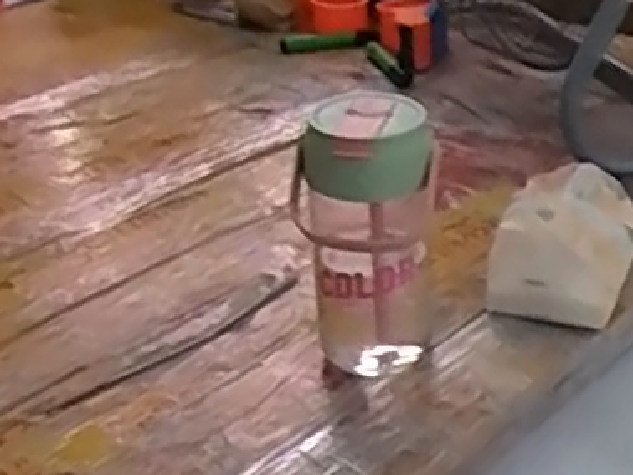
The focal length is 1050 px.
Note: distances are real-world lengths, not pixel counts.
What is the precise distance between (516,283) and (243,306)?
0.219 metres

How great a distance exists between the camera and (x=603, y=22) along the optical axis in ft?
2.948

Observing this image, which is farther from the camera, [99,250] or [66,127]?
[66,127]

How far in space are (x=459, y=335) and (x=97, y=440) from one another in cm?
26.2

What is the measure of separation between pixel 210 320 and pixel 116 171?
31.0cm

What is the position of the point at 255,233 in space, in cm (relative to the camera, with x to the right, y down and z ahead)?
(-5.2, -0.3, 92.9)

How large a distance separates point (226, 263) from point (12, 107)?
432mm

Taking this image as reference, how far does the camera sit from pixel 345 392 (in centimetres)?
71.5

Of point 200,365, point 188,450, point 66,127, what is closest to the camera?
point 188,450

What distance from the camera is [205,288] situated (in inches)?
33.69

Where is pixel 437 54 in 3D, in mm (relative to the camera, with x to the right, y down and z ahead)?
(154, -230, 1327)

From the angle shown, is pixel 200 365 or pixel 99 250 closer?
pixel 200 365

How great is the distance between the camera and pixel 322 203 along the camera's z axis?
716 millimetres

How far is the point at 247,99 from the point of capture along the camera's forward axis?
1.222 meters

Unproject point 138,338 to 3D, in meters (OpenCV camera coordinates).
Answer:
(-0.130, 0.076, 0.790)

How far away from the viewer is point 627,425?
0.731 m

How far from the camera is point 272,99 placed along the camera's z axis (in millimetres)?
1234

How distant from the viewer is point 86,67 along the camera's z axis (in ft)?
4.457

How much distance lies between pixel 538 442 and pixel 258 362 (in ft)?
0.685

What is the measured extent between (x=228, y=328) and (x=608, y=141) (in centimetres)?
57.7

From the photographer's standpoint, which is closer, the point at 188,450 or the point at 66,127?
the point at 188,450

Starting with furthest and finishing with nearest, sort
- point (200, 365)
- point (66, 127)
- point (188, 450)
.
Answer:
point (66, 127)
point (200, 365)
point (188, 450)

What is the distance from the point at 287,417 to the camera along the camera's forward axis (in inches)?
27.58
